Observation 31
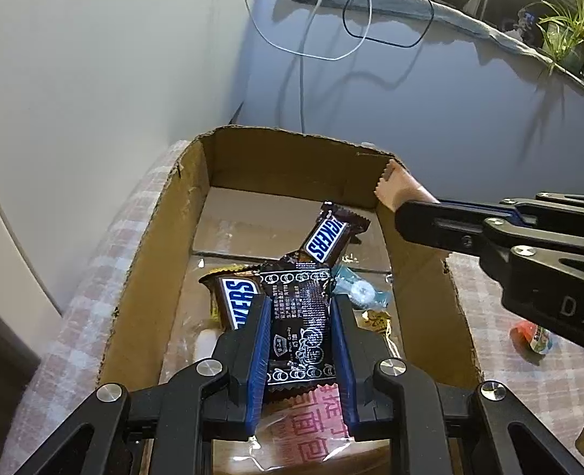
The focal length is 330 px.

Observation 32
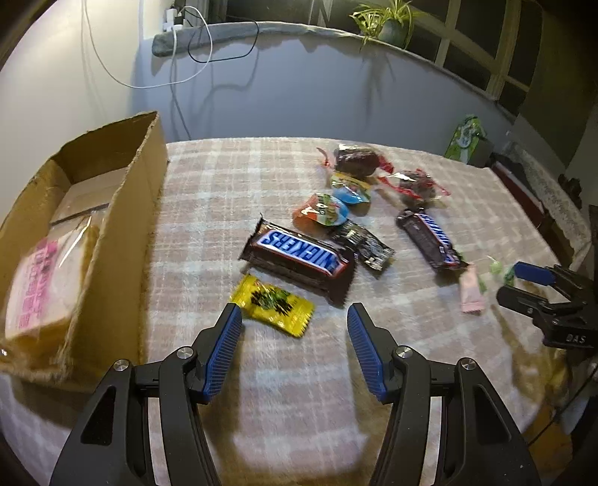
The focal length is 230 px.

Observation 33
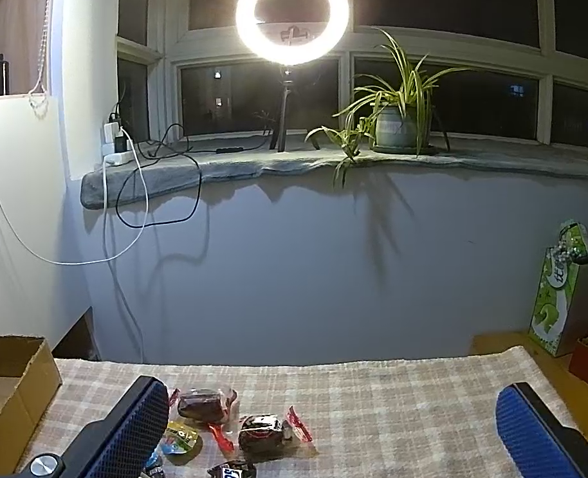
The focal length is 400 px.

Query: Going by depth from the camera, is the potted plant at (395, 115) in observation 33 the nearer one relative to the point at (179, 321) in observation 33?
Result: yes
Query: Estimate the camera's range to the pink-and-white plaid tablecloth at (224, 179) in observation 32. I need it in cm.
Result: 21.2 cm
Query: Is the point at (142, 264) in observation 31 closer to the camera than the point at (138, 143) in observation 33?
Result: yes
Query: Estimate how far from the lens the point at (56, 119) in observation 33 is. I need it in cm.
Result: 75.1 cm
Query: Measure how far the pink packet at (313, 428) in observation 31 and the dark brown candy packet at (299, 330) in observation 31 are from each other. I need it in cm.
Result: 5.5 cm
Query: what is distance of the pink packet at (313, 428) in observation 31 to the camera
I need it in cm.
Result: 13.2 cm
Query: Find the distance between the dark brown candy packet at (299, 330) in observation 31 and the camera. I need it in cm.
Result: 11.6 cm
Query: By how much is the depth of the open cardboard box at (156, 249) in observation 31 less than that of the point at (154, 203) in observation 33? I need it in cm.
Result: 65.1 cm
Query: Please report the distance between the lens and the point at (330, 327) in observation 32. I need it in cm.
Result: 13.3 cm
